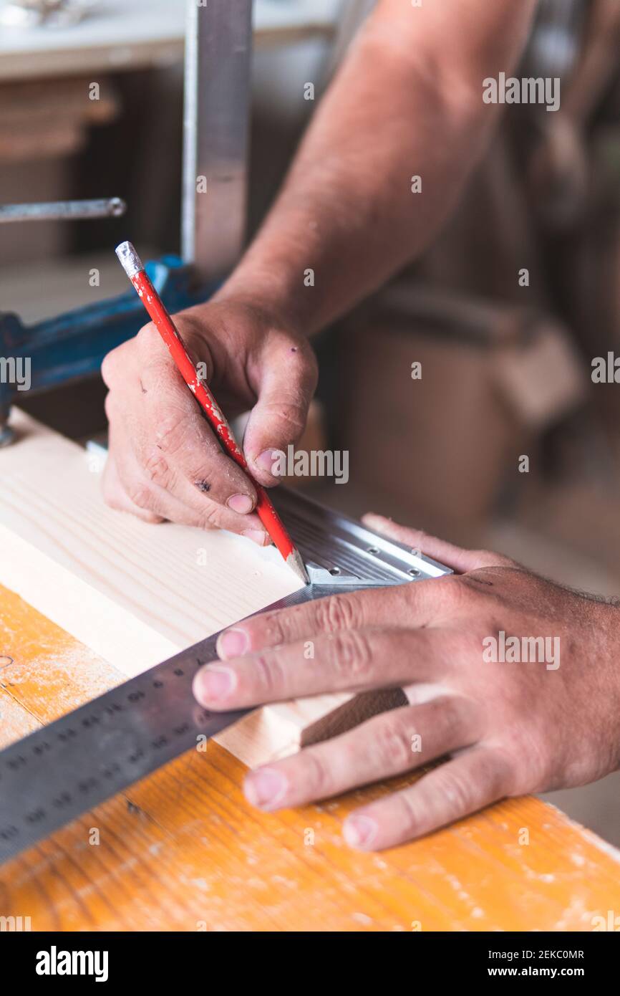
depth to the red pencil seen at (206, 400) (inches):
22.9
